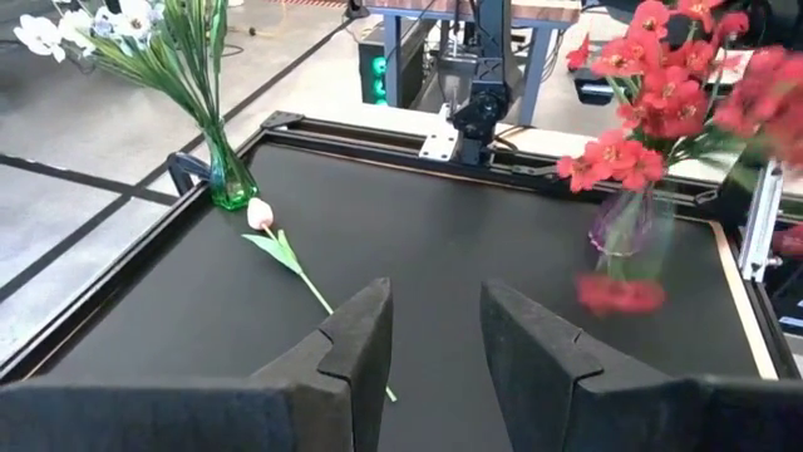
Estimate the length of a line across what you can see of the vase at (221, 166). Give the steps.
True size ≈ 11.6 cm
Endpoints: (203, 130), (241, 207)
Size in pixels = √((241 − 203)² + (207 − 130)²) = 86 px
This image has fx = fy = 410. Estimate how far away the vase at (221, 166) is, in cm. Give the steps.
Distance = focal length × true size ÷ size in pixels = 410 × 11.6 ÷ 86 = 55.3 cm
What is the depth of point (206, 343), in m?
0.433
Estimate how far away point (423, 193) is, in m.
0.610
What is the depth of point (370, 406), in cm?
7.3
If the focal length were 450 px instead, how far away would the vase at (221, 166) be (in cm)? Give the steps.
Distance = focal length × true size ÷ size in pixels = 450 × 11.6 ÷ 86 = 60.7 cm
